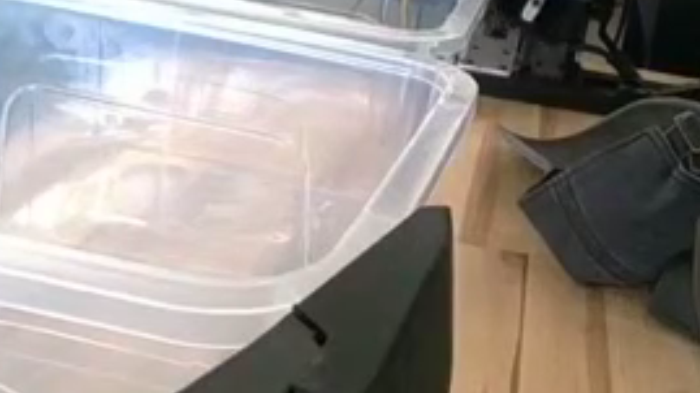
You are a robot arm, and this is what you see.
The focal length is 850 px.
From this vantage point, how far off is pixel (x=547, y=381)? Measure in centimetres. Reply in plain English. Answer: Close to 33.5 cm.
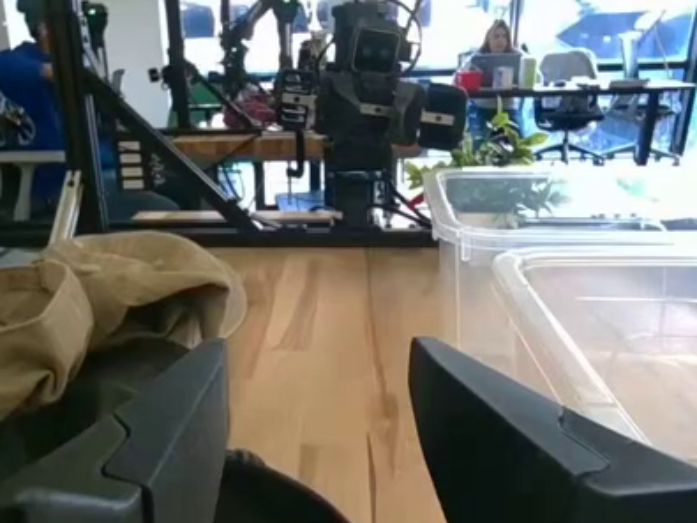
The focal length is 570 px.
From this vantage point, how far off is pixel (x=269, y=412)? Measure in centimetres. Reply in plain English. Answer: Close to 40.9 cm.
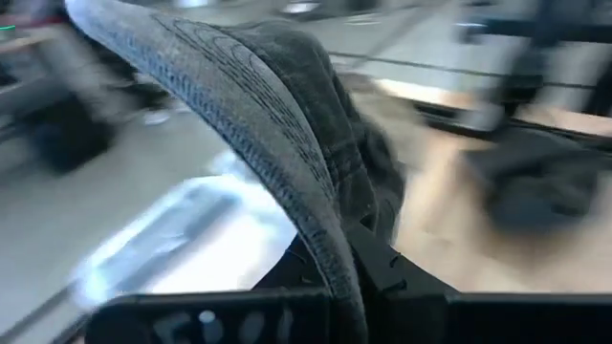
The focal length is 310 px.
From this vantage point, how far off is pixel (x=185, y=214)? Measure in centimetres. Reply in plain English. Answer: Close to 51.8 cm.
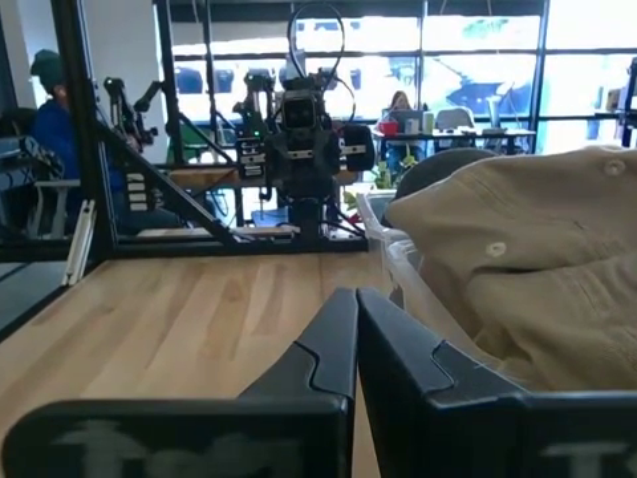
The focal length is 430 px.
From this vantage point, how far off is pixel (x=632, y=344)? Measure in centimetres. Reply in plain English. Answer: Close to 13.9 cm.
